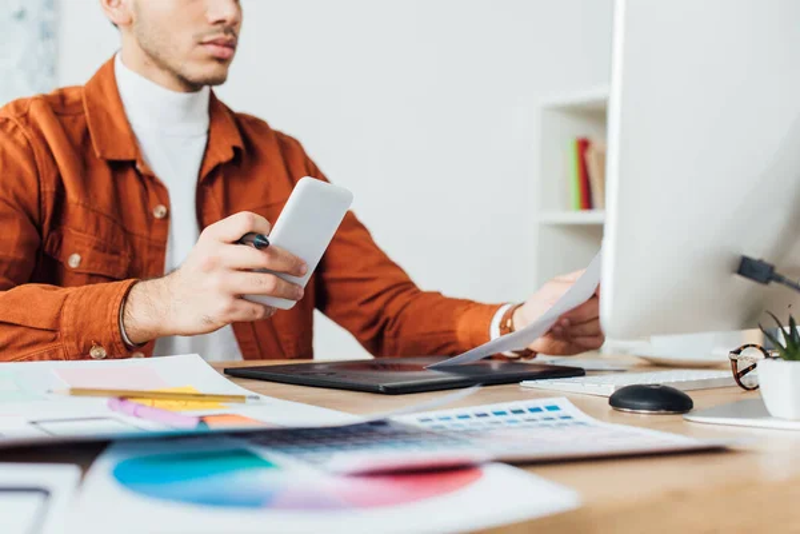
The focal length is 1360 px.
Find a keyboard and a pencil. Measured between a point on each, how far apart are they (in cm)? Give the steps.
Keyboard: pixel (631, 379), depth: about 138.3 cm
Pencil: pixel (159, 395), depth: about 106.2 cm
Offset across the image: about 42.5 cm
Depth offset = 138.3 - 106.2 = 32.1 cm
Straight-line distance = sqrt(offset across the image^2 + depth offset^2) = sqrt(42.5^2 + 32.1^2) = 53.3 cm
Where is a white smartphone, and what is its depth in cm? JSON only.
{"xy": [307, 228], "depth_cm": 133.7}
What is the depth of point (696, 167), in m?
1.143
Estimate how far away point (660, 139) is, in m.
1.113
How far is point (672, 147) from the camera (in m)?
1.121
